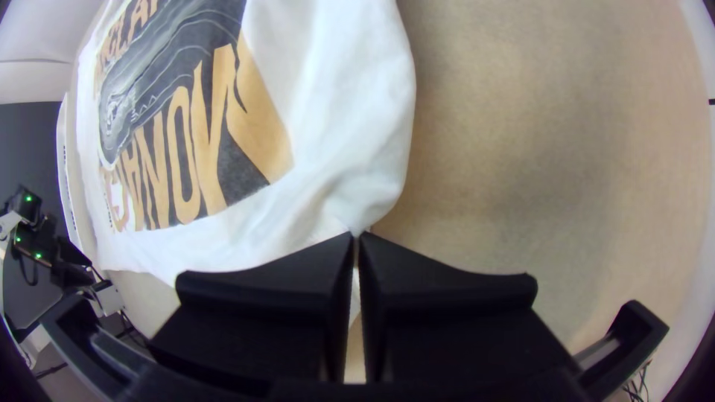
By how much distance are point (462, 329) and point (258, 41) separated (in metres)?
0.16

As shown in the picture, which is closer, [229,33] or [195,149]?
[229,33]

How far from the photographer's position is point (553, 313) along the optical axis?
11.1cm

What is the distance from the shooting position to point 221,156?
5.78 inches

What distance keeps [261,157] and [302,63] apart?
5.8cm

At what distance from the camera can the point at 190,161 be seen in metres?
0.17

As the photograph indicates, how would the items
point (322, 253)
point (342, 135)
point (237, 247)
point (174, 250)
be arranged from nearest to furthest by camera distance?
point (322, 253), point (342, 135), point (237, 247), point (174, 250)

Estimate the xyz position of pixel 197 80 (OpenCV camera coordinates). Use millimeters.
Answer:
(-120, -68, 156)

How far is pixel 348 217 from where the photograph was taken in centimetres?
12.0

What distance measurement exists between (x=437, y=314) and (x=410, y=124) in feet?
0.29

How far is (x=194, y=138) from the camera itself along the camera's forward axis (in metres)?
0.16

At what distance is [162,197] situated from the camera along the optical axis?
0.18 meters

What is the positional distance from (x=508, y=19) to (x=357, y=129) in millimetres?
105

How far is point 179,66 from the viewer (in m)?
0.16

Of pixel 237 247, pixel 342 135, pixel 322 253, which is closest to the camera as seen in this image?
pixel 322 253

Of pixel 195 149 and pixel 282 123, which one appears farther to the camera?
pixel 195 149

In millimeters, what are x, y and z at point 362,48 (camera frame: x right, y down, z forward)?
(2, -59, 114)

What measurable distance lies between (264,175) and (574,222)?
0.601 ft

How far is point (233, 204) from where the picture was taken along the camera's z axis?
0.15 m

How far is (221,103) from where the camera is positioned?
0.15 metres

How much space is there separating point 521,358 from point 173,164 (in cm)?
23.9

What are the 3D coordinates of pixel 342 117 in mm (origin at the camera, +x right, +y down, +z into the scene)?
(-8, -25, 121)
